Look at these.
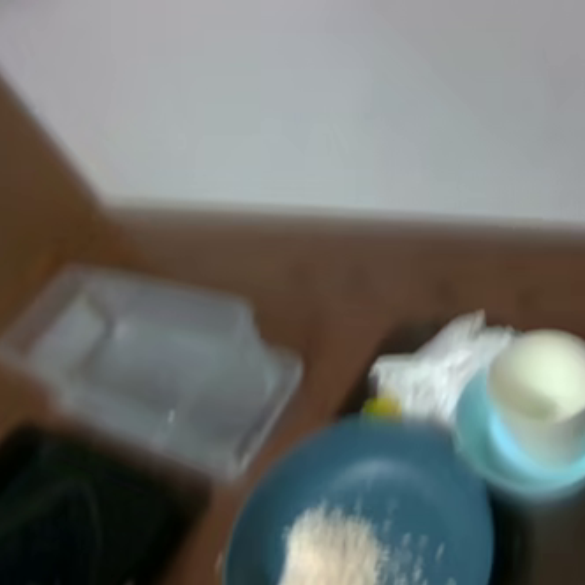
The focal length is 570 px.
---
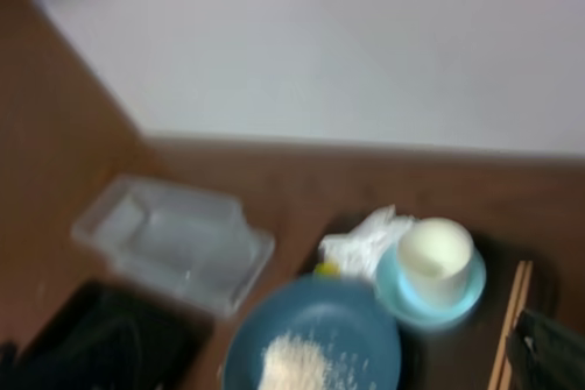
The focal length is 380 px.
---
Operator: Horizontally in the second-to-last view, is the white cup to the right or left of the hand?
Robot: right
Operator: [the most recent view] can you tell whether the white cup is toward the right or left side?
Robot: right
